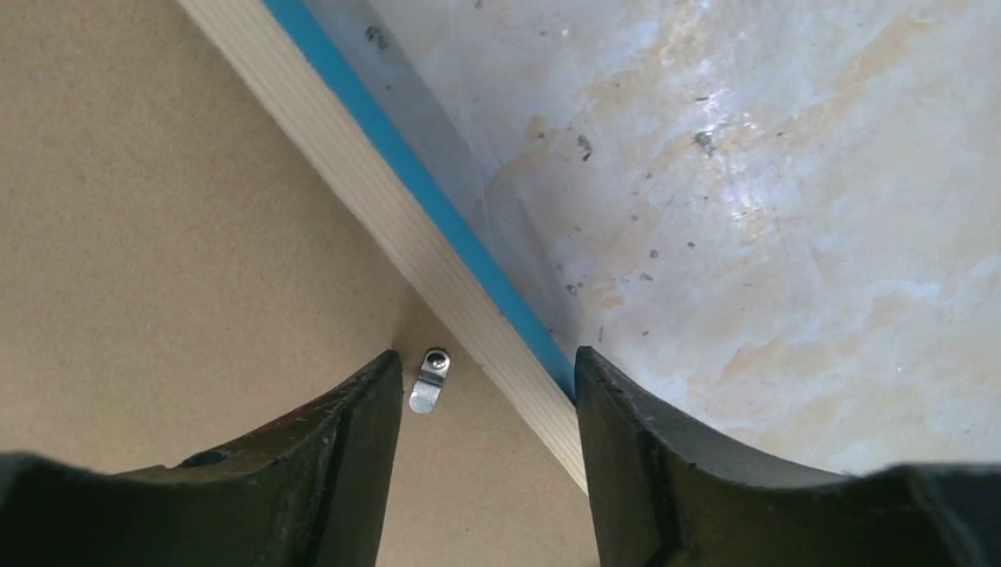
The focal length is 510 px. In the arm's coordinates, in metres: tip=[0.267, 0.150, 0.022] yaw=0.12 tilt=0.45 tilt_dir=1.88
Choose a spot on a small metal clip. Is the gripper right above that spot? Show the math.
Small metal clip: at (436, 363)
Spot straight below the gripper: (487, 357)
Offset right in the image ≈ -0.015 m
Offset up in the image ≈ -0.003 m
Image right, in the arm's axes = (cos(yaw), sin(yaw)) = (cos(0.12), sin(0.12)) = (0.993, 0.120)
Image up, in the arm's axes = (-sin(yaw), cos(yaw)) = (-0.120, 0.993)
Move = offset right × image right + offset up × image up = -0.015 × (0.993, 0.120) + (-0.003) × (-0.120, 0.993) = (-0.015, -0.005) m
New position = tip + move = (0.267, 0.150) + (-0.015, -0.005) = (0.252, 0.145) m
Distance to move = √((-0.015)² + (-0.005)²) = 0.016 m
Lined up (within 0.02 m)? 0.016 < 0.02, so yes
